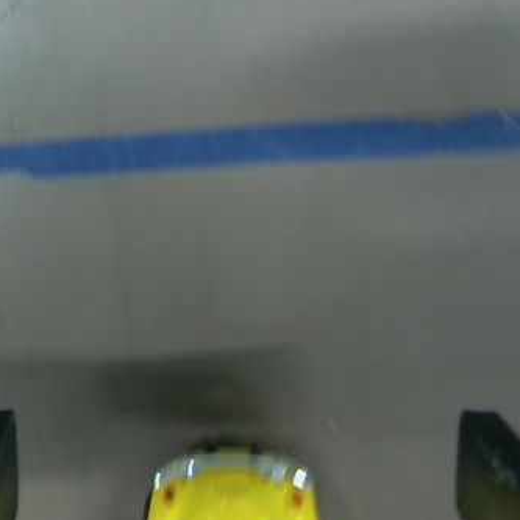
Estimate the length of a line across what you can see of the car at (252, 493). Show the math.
Real size ≈ 4.3 cm
Edge pixels: (150, 493), (314, 493)
Size in pixels = 314 − 150 = 164 px
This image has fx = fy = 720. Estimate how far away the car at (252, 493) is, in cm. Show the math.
Distance from the camera = focal length × real size / size in pixels = 720 × 4.3 / 164 = 18.9 cm
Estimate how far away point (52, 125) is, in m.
0.193
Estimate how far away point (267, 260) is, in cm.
19.6
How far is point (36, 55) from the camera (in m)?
0.190
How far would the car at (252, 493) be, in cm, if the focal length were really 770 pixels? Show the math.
Distance from the camera = focal length × real size / size in pixels = 770 × 4.3 / 164 = 20.2 cm
